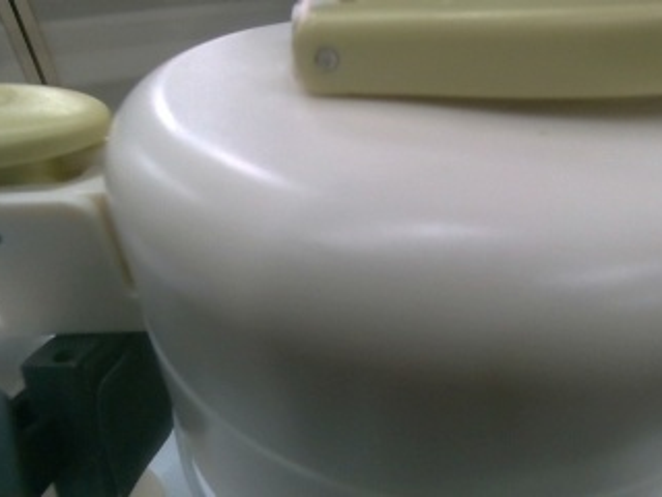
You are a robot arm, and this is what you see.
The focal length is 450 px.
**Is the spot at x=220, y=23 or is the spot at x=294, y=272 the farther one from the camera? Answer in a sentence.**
Out of the spot at x=220, y=23 and the spot at x=294, y=272, the one further from the camera is the spot at x=220, y=23.

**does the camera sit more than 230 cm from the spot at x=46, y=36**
no

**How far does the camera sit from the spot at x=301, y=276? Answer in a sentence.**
In this image, the depth of the spot at x=301, y=276 is roughly 4.8 cm.

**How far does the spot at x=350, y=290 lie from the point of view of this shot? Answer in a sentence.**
From the lens, the spot at x=350, y=290 is about 4.7 cm away.

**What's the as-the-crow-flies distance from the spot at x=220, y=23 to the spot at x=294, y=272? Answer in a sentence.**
Going straight from the spot at x=220, y=23 to the spot at x=294, y=272 covers 144.0 cm.

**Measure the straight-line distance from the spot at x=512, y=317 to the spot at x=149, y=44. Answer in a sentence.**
Between the spot at x=512, y=317 and the spot at x=149, y=44, the distance is 140.8 cm.

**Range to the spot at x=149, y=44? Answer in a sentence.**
From the lens, the spot at x=149, y=44 is about 123.7 cm away.

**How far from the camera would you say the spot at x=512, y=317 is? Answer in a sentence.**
From the lens, the spot at x=512, y=317 is about 4.5 cm away.

